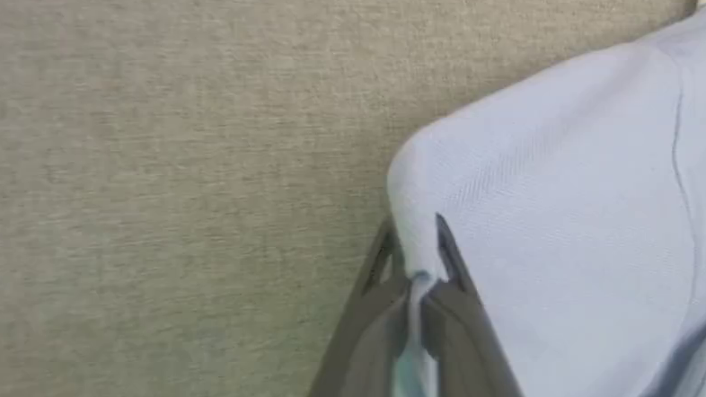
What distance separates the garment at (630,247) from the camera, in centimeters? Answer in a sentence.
The garment at (630,247) is at a depth of 15.3 centimeters.
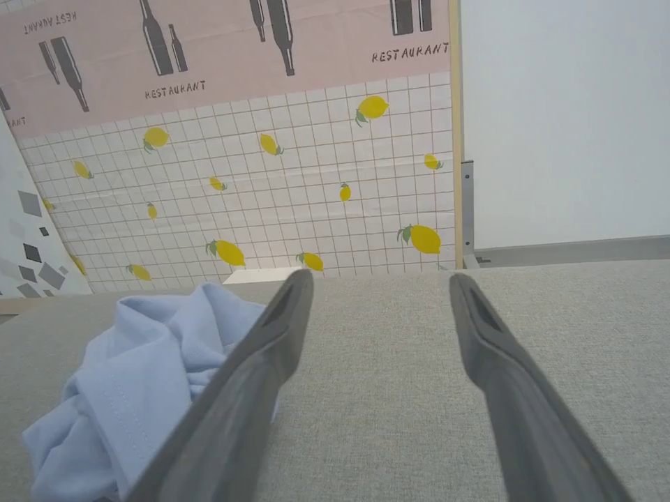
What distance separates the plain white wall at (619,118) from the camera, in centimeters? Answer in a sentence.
The plain white wall at (619,118) is at a depth of 80.6 centimeters.
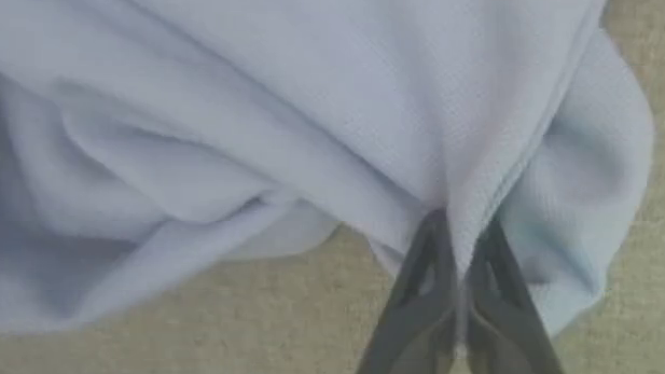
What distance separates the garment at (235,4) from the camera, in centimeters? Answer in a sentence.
The garment at (235,4) is at a depth of 12.0 centimeters.
